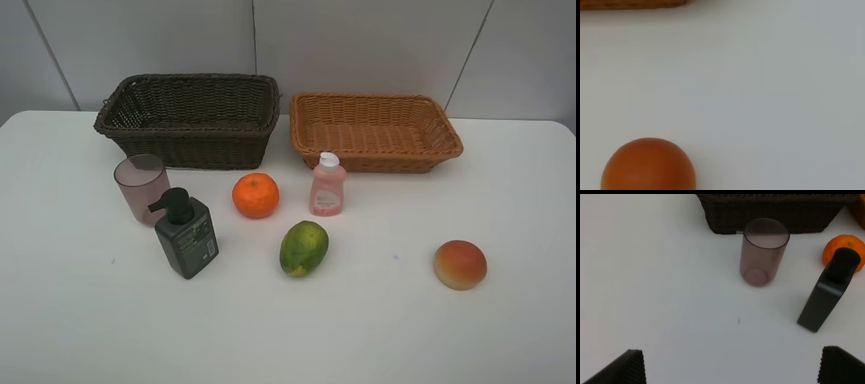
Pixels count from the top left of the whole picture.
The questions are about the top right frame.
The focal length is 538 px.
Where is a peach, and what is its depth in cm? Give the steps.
Position in the image: (648, 185)
Edge pixels: (601, 187), (696, 187)
Size in the image = 696 - 601 = 95 px
Actual size ≈ 6.6 cm
Depth = focal length × actual size / size in the image = 538 × 6.6 / 95 = 37.4 cm
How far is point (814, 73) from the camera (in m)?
0.484
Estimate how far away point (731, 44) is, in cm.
51.2
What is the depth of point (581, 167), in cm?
42.5
